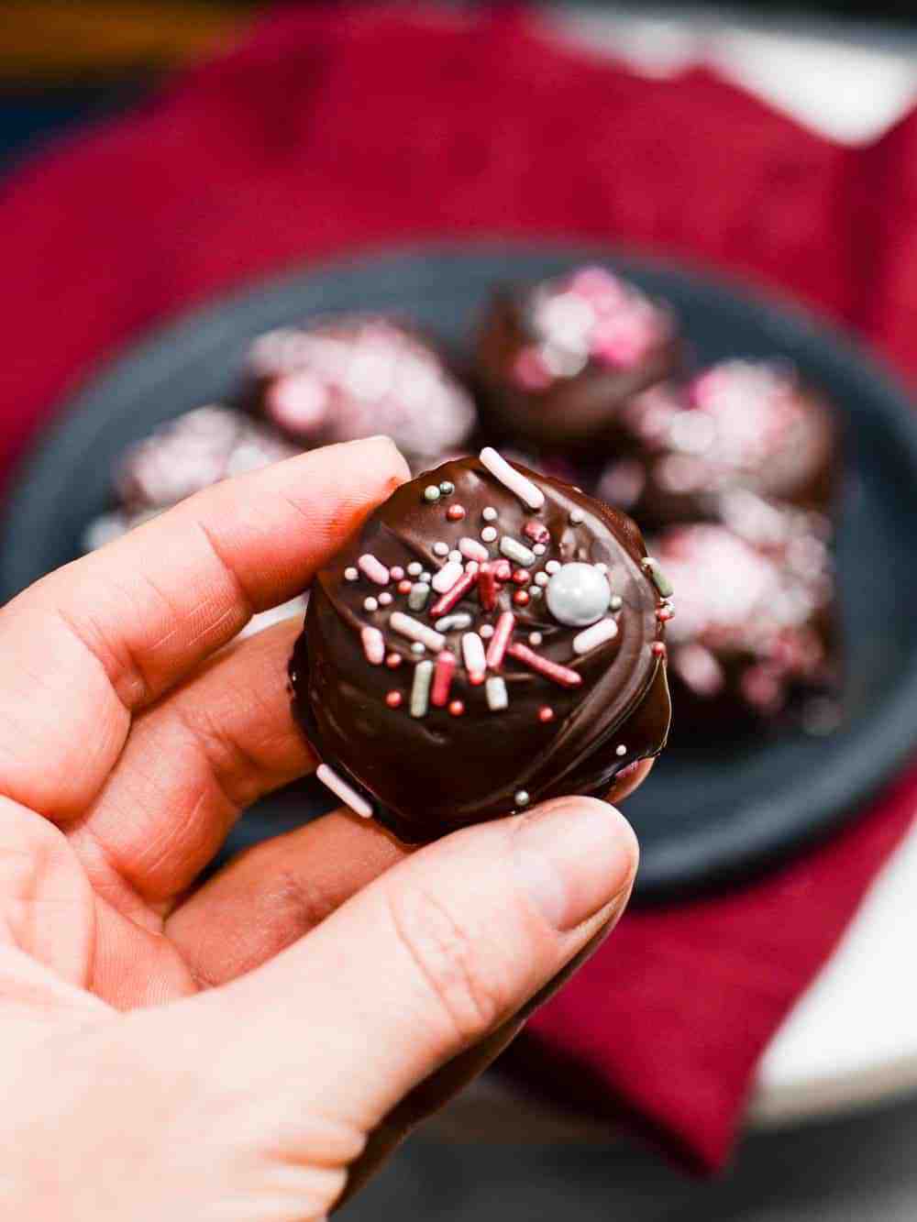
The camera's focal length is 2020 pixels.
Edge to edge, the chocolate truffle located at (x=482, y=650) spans 38 millimetres.
